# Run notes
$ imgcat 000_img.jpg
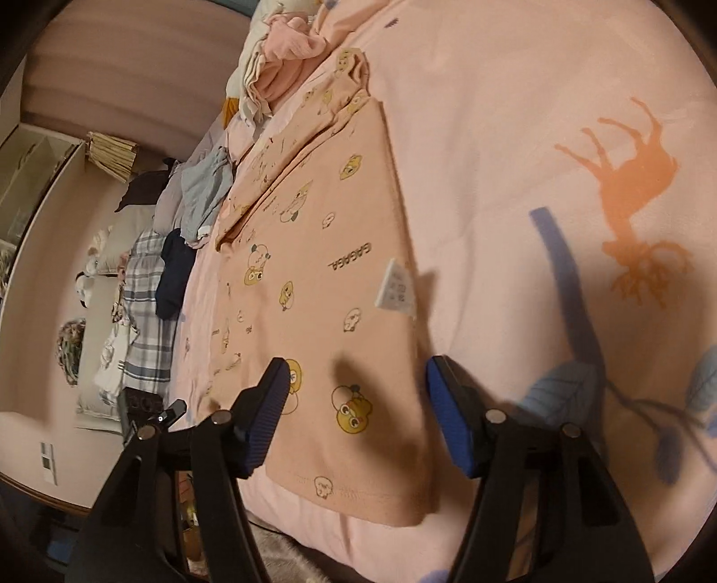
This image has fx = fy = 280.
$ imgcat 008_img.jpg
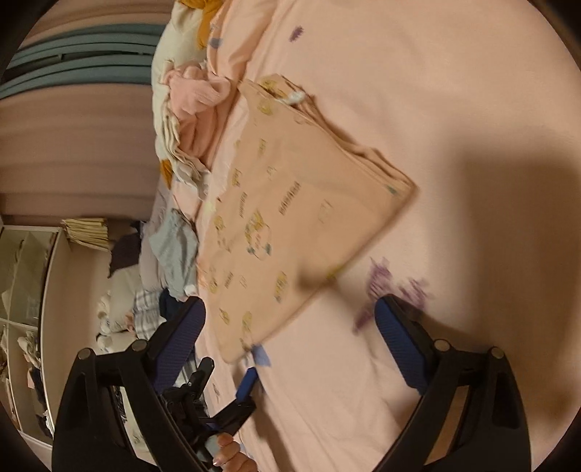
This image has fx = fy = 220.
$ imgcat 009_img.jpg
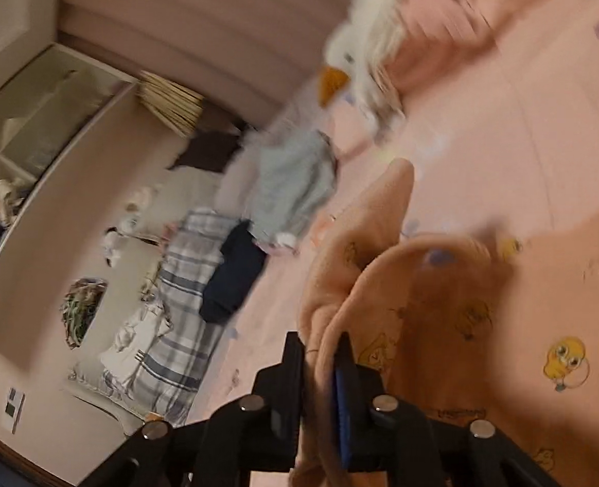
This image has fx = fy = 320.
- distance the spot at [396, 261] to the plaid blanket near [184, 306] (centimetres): 90.2
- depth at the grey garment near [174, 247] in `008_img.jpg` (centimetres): 60.8
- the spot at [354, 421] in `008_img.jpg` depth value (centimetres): 11.0
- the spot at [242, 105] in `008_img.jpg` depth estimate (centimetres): 30.5
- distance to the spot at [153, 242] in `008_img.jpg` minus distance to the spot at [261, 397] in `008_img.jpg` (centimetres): 43.9
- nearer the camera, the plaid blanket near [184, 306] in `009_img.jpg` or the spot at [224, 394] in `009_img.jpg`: spot at [224, 394] in `009_img.jpg`
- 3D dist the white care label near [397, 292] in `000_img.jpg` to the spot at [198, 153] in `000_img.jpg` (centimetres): 138.7
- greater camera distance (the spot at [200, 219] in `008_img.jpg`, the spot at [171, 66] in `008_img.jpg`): spot at [200, 219] in `008_img.jpg`
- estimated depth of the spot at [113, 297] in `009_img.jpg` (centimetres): 116.8
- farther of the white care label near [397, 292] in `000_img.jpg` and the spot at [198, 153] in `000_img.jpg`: spot at [198, 153] in `000_img.jpg`
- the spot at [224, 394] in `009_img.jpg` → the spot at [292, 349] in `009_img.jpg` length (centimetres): 57.7
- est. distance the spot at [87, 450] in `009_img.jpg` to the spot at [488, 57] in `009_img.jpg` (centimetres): 177.8
